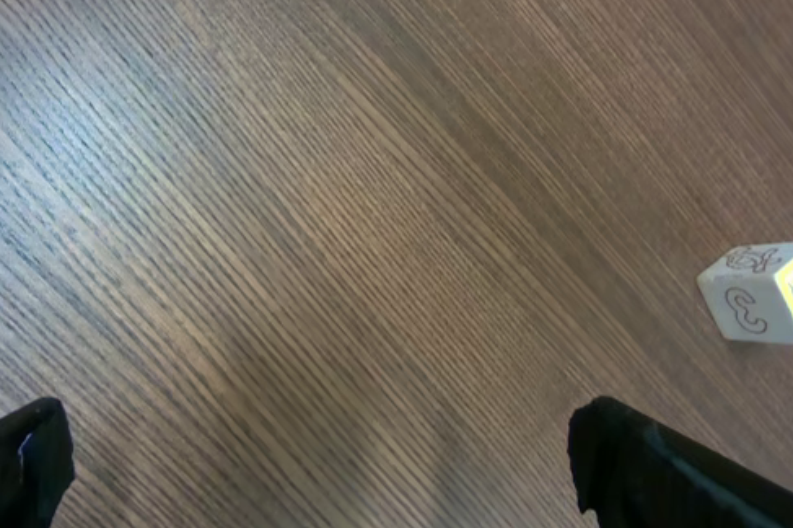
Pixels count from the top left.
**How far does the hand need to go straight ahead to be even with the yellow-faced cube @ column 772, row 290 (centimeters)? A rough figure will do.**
10 centimeters

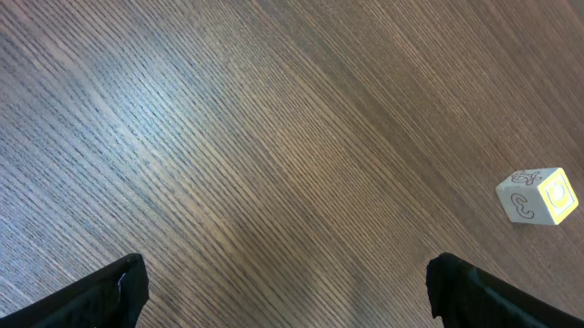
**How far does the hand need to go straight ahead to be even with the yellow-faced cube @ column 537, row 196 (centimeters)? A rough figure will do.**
10 centimeters

